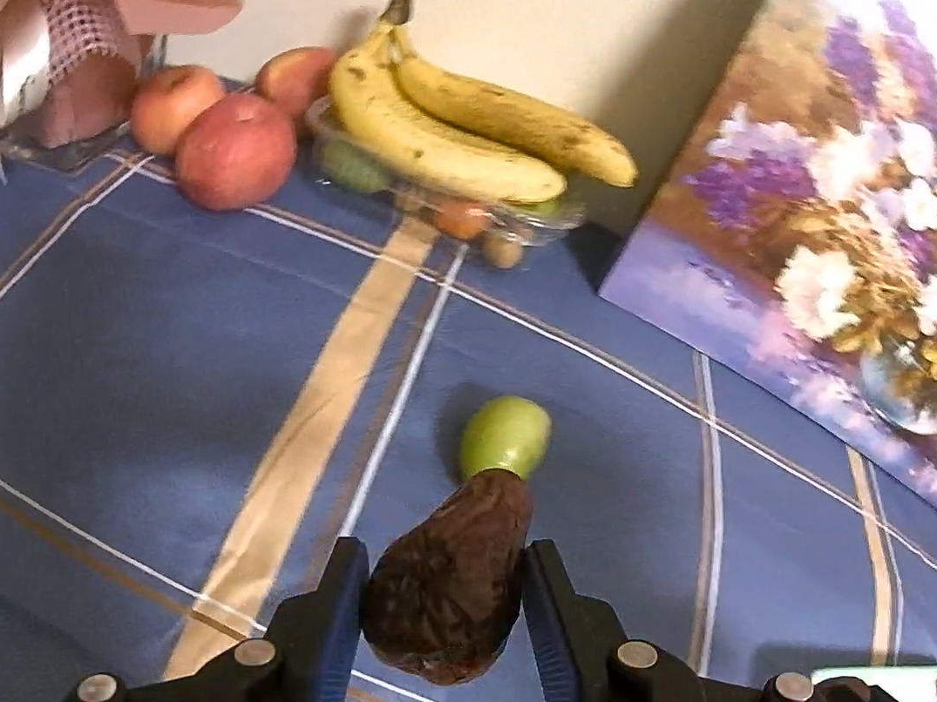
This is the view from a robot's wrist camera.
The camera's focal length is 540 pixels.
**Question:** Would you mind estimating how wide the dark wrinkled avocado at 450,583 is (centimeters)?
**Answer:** 3

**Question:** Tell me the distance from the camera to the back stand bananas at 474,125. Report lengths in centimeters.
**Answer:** 31

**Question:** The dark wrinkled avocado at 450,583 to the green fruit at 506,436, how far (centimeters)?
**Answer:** 14

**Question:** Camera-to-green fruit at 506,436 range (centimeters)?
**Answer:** 23

